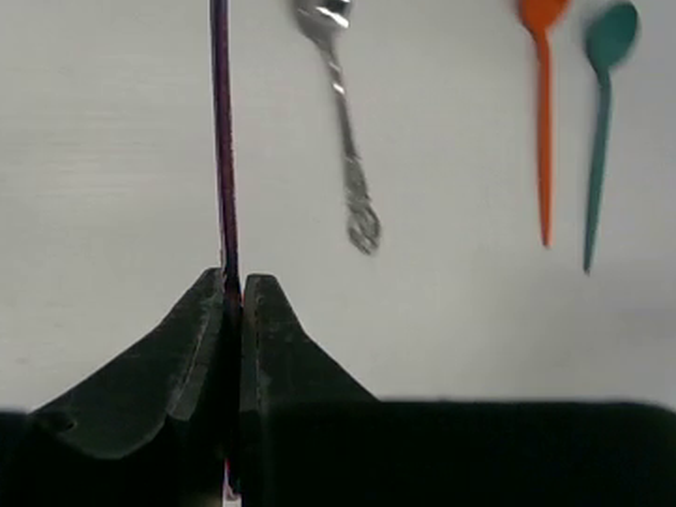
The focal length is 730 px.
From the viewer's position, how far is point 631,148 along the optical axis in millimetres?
514

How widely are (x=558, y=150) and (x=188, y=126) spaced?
0.827 ft

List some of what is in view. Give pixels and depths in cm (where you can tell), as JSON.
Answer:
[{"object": "orange spoon", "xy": [542, 81], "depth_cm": 45.3}, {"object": "slim reddish spoon", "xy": [223, 25]}, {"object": "teal spoon", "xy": [600, 128], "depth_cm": 49.0}]

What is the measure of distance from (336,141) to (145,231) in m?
0.111

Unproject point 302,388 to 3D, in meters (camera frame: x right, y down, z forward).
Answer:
(-0.004, 0.015, 0.086)

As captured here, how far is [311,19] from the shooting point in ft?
1.138

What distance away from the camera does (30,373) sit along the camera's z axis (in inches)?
11.52

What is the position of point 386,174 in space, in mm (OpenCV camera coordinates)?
(25, -42, 392)

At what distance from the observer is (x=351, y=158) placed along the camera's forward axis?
14.90 inches

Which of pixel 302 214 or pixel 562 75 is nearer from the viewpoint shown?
pixel 302 214

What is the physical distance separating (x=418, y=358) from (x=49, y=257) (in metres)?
0.209

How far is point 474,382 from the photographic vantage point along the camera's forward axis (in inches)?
17.26

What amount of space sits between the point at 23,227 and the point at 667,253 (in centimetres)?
44.2

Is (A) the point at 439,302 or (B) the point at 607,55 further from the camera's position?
(B) the point at 607,55

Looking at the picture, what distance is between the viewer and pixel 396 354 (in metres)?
0.403

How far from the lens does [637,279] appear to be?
52.3 centimetres

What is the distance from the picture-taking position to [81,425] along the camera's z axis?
0.230 ft

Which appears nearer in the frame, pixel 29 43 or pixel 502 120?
pixel 29 43
